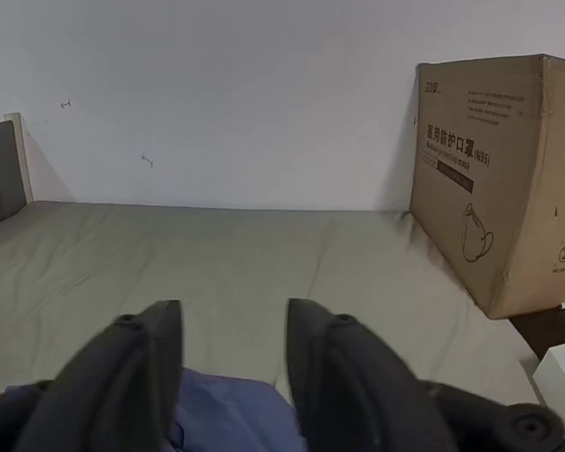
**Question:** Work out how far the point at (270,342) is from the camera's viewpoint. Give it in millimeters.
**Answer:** around 552 millimetres

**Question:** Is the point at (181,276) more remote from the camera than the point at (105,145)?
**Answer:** no

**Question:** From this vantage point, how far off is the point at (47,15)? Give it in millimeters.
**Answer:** around 834 millimetres

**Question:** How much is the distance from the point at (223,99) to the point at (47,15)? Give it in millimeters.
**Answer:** around 788 millimetres

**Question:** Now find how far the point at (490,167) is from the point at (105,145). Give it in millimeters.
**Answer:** around 1177 millimetres

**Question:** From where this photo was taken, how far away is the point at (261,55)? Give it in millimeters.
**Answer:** around 935 millimetres

